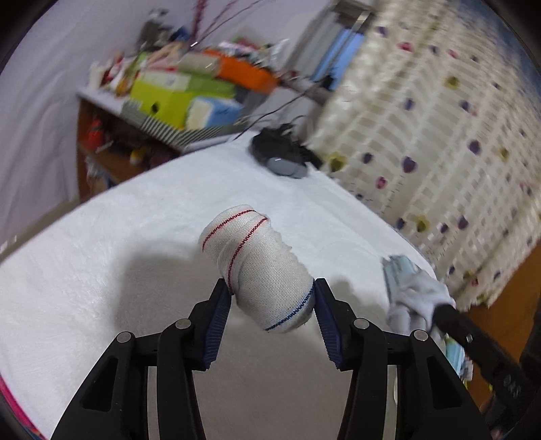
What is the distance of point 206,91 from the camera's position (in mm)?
411

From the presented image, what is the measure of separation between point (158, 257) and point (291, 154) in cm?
34.7

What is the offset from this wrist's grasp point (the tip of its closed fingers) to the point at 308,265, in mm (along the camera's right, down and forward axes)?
(52, 14, 147)

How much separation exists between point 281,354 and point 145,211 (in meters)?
0.210

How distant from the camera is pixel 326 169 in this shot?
696 millimetres

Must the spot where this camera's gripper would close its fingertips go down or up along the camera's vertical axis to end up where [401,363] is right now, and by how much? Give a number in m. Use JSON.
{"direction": "down", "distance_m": 0.019}

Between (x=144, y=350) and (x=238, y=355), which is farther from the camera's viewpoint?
(x=238, y=355)

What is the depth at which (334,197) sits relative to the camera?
0.515 meters

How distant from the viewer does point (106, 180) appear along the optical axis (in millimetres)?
671

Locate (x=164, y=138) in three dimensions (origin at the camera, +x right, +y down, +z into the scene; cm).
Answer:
(-21.2, -18.3, 35.2)

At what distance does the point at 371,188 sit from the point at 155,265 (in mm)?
757

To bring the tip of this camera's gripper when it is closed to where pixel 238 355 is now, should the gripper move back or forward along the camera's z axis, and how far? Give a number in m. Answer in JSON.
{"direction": "forward", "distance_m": 0.020}

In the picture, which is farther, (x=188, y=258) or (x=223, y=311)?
(x=188, y=258)

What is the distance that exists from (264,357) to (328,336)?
0.106m

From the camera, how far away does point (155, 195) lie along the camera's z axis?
232 millimetres

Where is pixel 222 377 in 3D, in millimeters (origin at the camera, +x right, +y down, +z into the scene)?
(-37, 116, 131)

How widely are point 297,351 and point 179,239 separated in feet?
0.543

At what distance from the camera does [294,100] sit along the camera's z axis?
2.301 ft

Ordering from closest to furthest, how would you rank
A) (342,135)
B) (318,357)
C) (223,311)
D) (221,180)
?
(223,311)
(318,357)
(221,180)
(342,135)

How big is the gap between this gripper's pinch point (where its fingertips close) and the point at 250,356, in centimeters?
7.9

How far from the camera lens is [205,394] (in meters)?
0.113

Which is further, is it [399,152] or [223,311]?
[399,152]

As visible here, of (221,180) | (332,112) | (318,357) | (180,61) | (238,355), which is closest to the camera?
(238,355)

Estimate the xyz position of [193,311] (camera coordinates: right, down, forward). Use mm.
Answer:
(-35, 38, 86)

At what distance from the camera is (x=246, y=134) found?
55.7 cm

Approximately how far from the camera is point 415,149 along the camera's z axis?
1.993ft

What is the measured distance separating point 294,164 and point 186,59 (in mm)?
442
